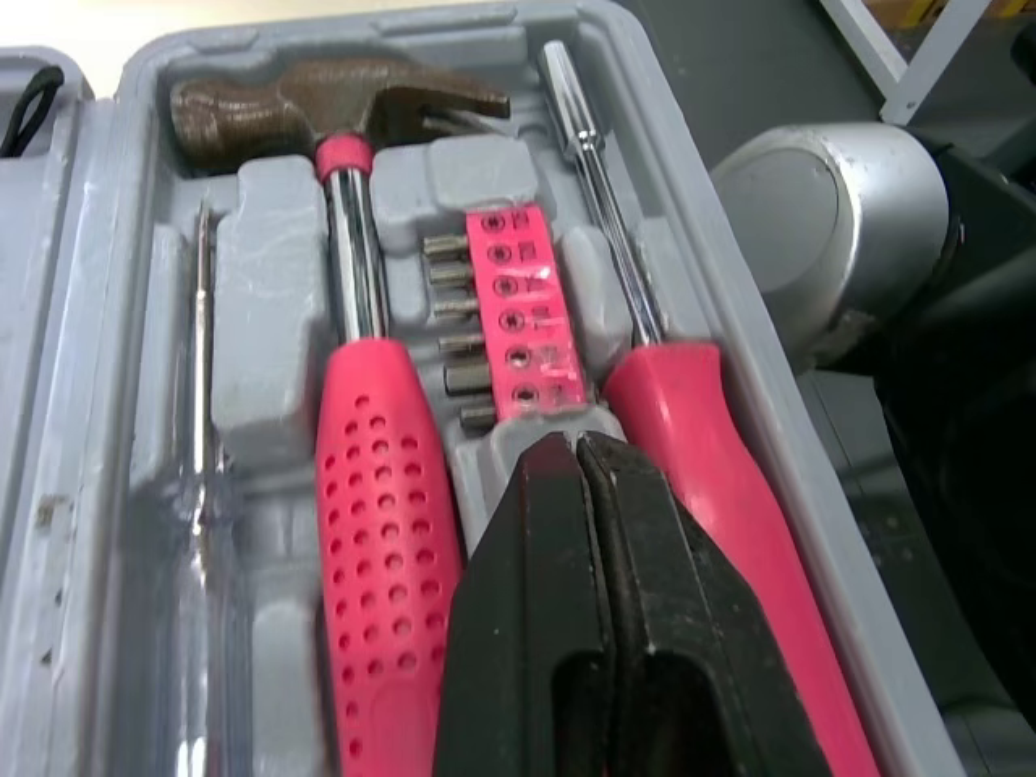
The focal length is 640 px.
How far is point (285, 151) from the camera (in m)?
0.139
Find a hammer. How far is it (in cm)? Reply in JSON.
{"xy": [366, 471], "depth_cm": 10.1}
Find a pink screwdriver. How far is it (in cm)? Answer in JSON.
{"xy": [713, 471], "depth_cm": 9.8}
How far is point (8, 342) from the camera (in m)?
0.106
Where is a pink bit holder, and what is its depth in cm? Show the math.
Location: (513, 308)
Edge pixels: (480, 317), (565, 303)
Apparent size = sqrt((565 - 480)^2 + (317 - 303)^2) = 86 px
Actual size: about 1.6 cm
Distance = focal length * actual size / apparent size = 640 * 1.6 / 86 = 11.9 cm
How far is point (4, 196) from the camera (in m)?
0.121
